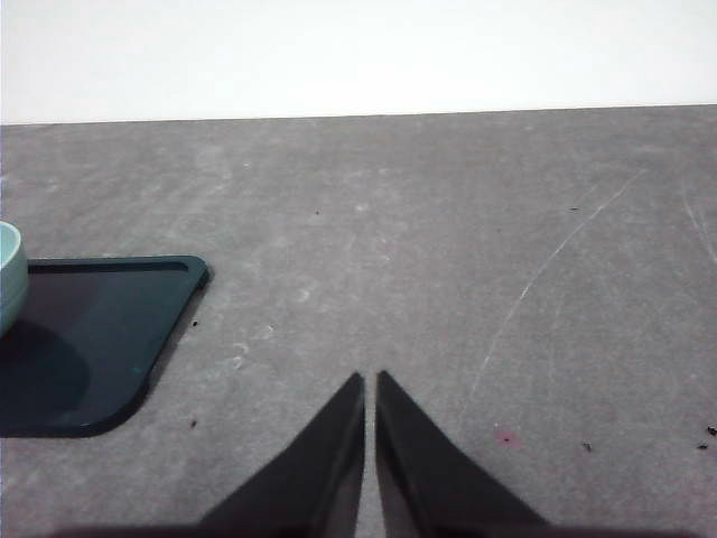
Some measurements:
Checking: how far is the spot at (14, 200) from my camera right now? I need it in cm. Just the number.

50.6

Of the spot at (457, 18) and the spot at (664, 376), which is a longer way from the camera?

spot at (457, 18)

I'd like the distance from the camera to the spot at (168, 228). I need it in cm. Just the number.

44.2

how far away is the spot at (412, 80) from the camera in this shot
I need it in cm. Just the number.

65.6

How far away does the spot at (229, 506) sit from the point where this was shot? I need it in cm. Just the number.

7.1

